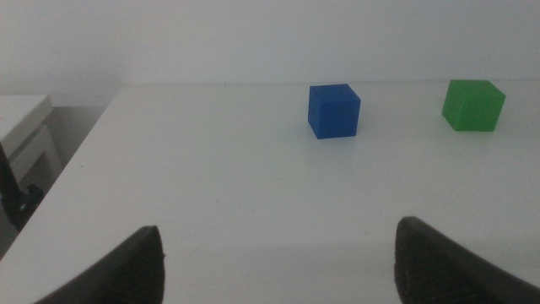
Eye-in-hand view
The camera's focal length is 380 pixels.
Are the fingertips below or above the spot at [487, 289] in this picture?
above
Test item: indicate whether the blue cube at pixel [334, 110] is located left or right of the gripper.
right
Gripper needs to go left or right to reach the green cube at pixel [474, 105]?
right
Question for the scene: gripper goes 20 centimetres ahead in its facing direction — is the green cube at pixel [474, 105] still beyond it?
yes
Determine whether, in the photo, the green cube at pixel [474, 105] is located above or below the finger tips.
above
